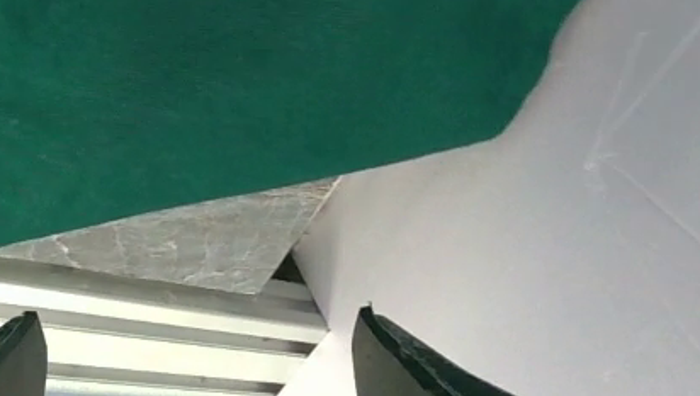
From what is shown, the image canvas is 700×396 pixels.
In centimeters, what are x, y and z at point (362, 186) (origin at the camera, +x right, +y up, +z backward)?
(0.4, 0.5, -32.5)

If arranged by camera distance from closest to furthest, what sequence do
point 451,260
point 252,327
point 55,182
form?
point 55,182
point 451,260
point 252,327

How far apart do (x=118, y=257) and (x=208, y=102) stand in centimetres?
7.4

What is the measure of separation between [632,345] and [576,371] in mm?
19

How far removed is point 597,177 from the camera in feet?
0.810

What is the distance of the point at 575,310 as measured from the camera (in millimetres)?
244

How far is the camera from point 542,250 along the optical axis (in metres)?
0.256

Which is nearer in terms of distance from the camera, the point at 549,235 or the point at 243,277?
the point at 549,235

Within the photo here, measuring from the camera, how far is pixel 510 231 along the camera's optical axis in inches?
10.51

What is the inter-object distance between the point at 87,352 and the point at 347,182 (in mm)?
135

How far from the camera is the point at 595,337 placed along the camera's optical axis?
0.237 meters

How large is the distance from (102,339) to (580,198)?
182 millimetres

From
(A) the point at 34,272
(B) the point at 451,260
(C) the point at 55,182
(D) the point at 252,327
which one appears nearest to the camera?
(C) the point at 55,182

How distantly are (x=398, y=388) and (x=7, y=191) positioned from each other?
0.497 feet

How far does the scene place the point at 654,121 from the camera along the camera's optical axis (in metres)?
0.236

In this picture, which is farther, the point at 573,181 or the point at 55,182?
the point at 573,181

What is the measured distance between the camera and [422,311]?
292 millimetres

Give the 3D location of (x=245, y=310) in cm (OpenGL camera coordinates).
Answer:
(-4.6, -4.9, -31.5)

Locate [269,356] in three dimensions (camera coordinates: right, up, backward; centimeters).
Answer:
(-3.8, -7.3, -33.5)

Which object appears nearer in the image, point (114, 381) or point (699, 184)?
point (699, 184)

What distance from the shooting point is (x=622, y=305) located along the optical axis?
233 mm

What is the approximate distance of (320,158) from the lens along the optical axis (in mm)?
263

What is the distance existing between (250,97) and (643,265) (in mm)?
126
